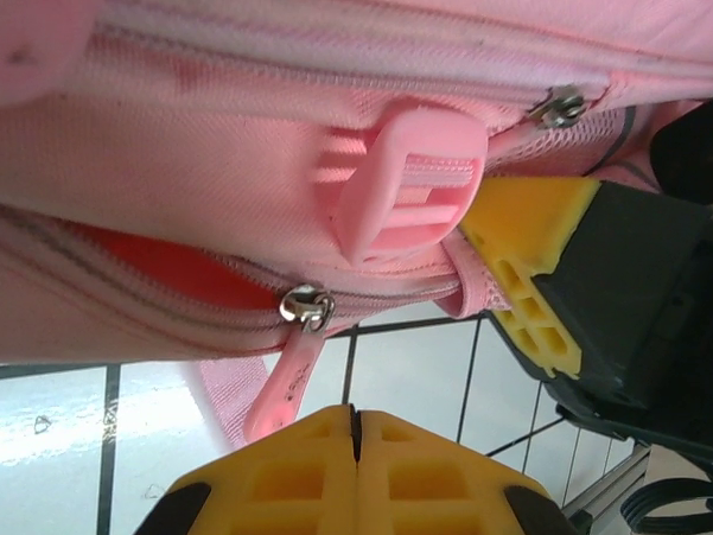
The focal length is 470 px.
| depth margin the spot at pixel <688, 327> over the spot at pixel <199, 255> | 3.3 centimetres |
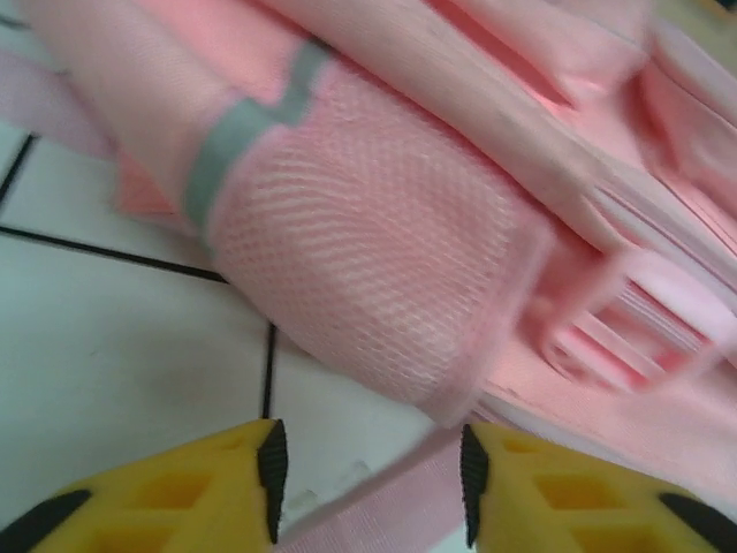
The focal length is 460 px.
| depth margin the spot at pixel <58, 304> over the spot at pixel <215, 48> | 2.3 centimetres |
